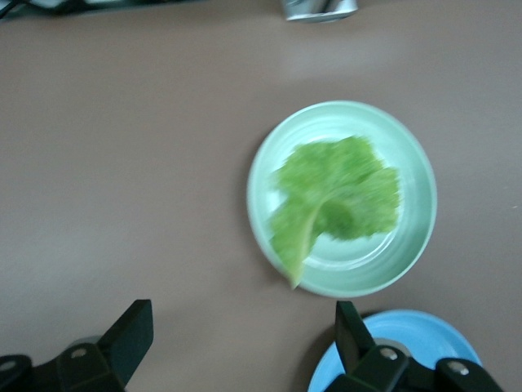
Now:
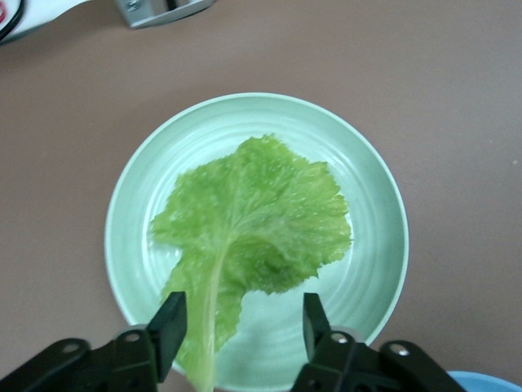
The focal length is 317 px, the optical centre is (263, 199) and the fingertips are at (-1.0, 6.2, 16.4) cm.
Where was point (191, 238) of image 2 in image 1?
[298, 190]
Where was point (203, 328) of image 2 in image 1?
[299, 247]
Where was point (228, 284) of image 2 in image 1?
[315, 226]
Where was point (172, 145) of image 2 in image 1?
[298, 125]
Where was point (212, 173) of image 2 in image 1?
[318, 151]
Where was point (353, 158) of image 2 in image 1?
[414, 170]
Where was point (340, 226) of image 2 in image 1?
[391, 213]
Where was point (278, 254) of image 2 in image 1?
[349, 218]
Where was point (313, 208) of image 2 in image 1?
[379, 196]
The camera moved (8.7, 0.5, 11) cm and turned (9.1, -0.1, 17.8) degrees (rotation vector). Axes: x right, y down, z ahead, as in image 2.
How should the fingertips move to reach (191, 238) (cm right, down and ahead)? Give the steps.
Same point in image 1: (298, 190)
Lens distortion: small
Without the rotation = (298, 190) rotated by (-9.1, 0.1, -17.8) degrees = (302, 229)
Disparity in x = 302 - 191 = 111 px
Pixels from centre = 302 - 263 = 39 px
Depth = (focal length * move right - pixels from centre * move ahead) / disparity = (317 * 8.7 - 39 * 11) / 111 = (2757.9 - 429) / 111 = 2328.9 / 111 = 21.0 cm
Right of the camera = (x - centre x) * depth / focal length = (191 - 263) * 21.0 / 317 = -4.8 cm
Down from the camera = (y - centre y) * depth / focal length = (238 - 199) * 21.0 / 317 = 2.6 cm
From the fingertips = (right, down, depth) - fingertips = (-4.8, 2.6, 21.0) - (-1.0, 6.2, 16.4) = (-3.8, -3.6, 4.6) cm
If I closed now, would that point be between the fingertips? no
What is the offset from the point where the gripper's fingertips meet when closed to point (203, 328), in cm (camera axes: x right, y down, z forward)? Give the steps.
Same point in image 1: (299, 247)
Lens distortion: small
Without the rotation = (299, 247) rotated by (-9.1, 0.1, -17.8) degrees = (322, 285)
Disparity in x = 322 - 203 = 119 px
Pixels from centre = 322 - 263 = 59 px
Depth = (focal length * move right - pixels from centre * move ahead) / disparity = (317 * 8.7 - 59 * 11) / 119 = (2757.9 - 649) / 119 = 2108.9 / 119 = 17.7 cm
Right of the camera = (x - centre x) * depth / focal length = (203 - 263) * 17.7 / 317 = -3.4 cm
Down from the camera = (y - centre y) * depth / focal length = (328 - 199) * 17.7 / 317 = 7.2 cm
From the fingertips = (right, down, depth) - fingertips = (-3.4, 7.2, 17.7) - (-1.0, 6.2, 16.4) = (-2.4, 1.0, 1.3) cm
If I closed now, would that point be between the fingertips? maybe
